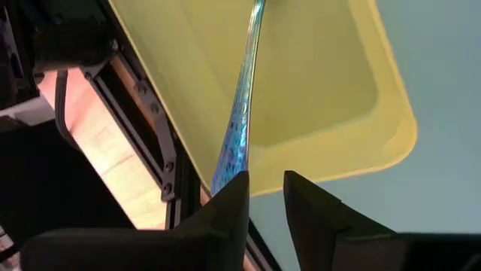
> How far forward must the end effector still travel before its fingertips come level with the yellow-green tray at (330, 83)?
0.080m in the pointing direction.
> Which direction and how far sideways to align the fingertips with the yellow-green tray at (330, 83)?
That's 0.052m right.
